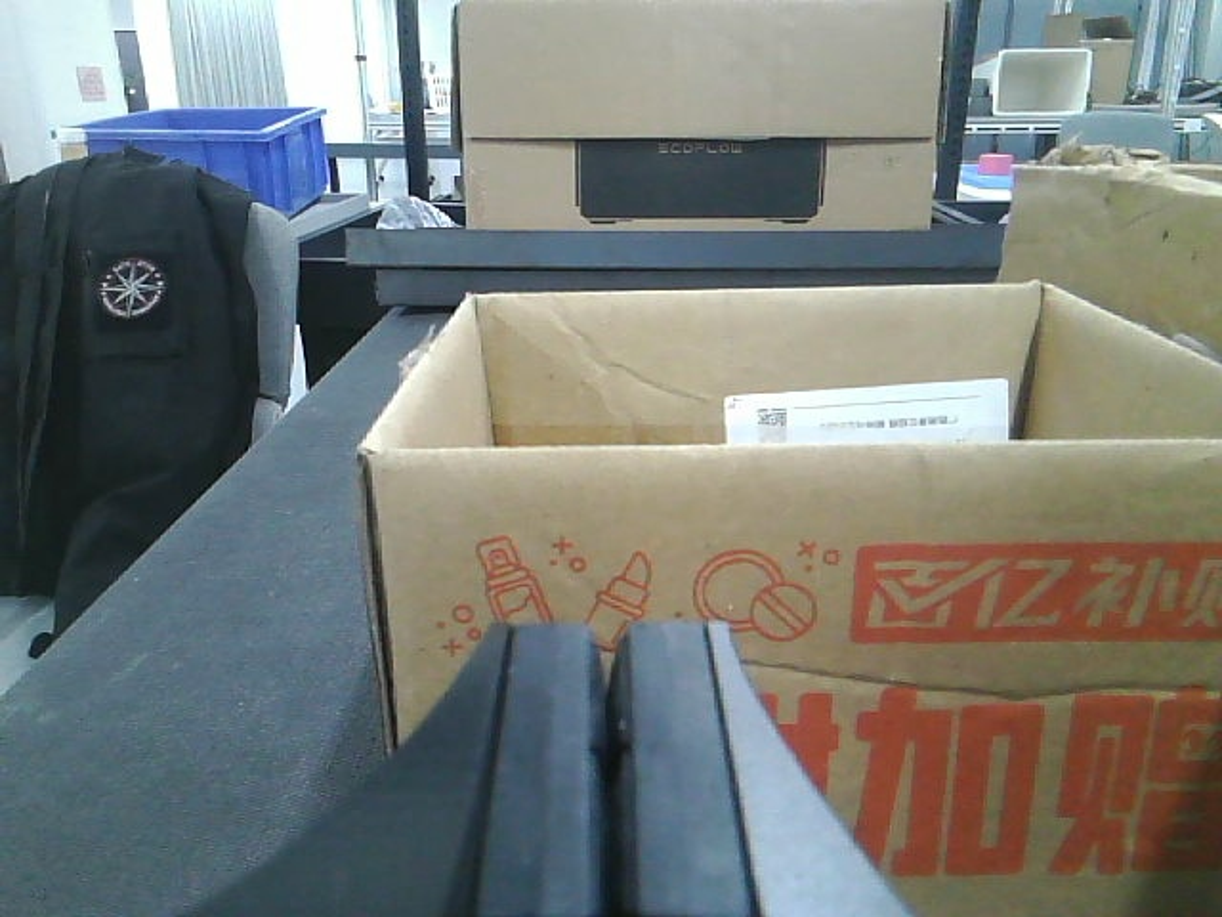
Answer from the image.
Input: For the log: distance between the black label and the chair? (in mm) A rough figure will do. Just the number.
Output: 677
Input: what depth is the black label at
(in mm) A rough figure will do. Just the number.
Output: 949
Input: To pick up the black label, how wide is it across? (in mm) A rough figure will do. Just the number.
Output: 74
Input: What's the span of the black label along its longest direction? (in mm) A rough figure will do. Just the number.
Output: 242
